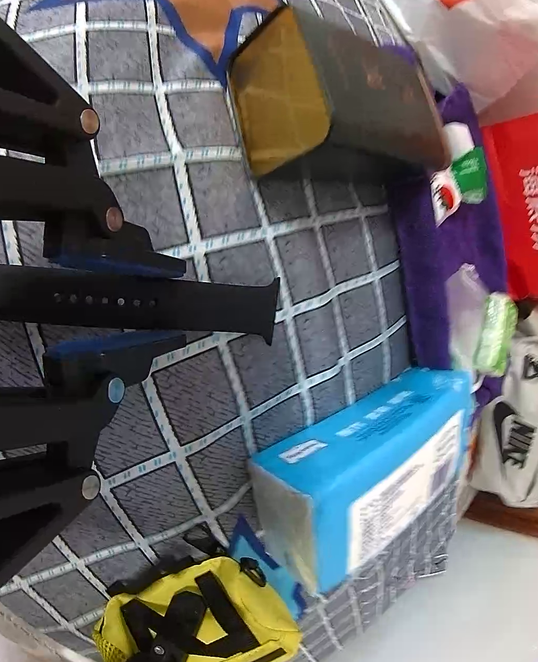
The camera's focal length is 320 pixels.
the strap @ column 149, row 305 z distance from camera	4.8in
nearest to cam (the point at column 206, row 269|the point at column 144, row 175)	the point at column 144, row 175
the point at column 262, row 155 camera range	5.4in
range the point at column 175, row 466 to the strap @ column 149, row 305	3.0in
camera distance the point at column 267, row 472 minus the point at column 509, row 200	-5.6in
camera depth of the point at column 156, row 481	5.3in
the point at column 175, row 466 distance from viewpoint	5.5in
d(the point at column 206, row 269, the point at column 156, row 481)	4.0in
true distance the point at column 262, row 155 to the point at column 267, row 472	6.0in
